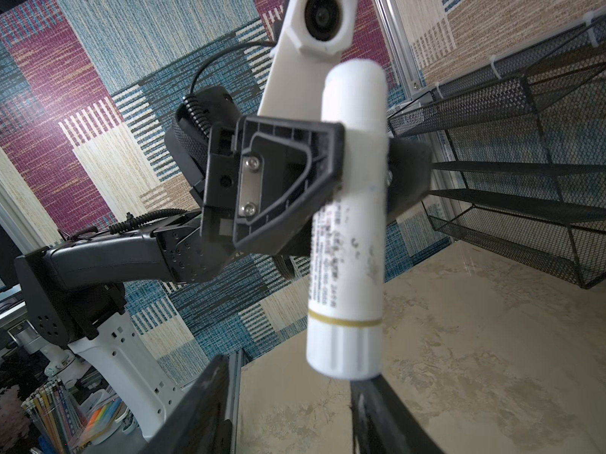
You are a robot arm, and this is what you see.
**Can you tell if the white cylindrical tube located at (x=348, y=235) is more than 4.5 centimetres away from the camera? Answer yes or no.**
Yes

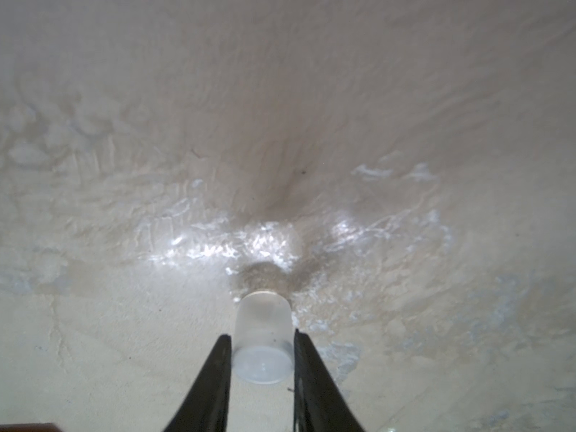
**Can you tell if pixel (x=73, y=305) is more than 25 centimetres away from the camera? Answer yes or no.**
No

